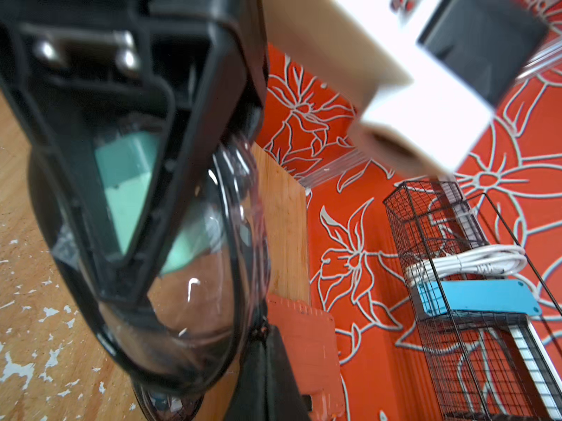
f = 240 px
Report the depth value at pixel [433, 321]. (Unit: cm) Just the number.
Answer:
37.4
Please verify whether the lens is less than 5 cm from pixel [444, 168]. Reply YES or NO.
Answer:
NO.
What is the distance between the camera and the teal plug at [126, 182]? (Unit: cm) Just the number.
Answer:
6.7
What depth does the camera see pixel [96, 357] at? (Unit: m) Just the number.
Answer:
0.268
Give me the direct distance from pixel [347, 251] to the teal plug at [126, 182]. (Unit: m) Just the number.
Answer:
0.678
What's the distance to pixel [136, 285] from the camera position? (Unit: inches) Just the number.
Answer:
2.9
